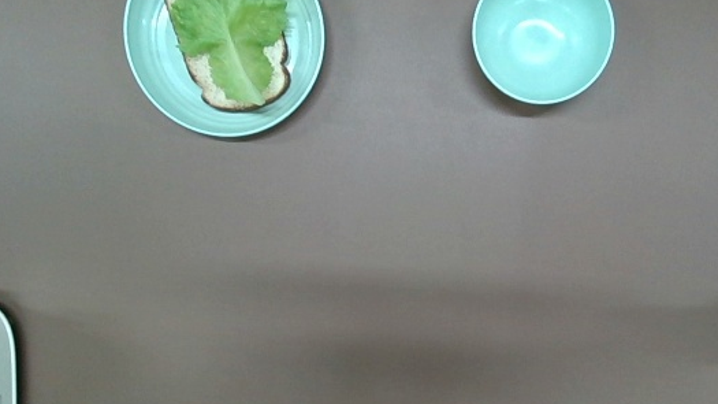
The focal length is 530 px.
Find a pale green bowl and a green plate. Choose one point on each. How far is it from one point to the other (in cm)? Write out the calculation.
Pale green bowl: pixel (544, 23), depth ≈ 53.5 cm
Green plate: pixel (155, 58), depth ≈ 53.6 cm
Difference across the image ≈ 39.8 cm
Depth difference = 53.6 − 53.5 = 0.1 cm
Total distance = √(difference across the image² + depth difference²) = √(39.8² + 0.1²) = 39.8 cm
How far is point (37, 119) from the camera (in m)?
0.557
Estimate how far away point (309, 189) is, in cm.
56.8
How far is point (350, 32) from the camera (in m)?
0.549
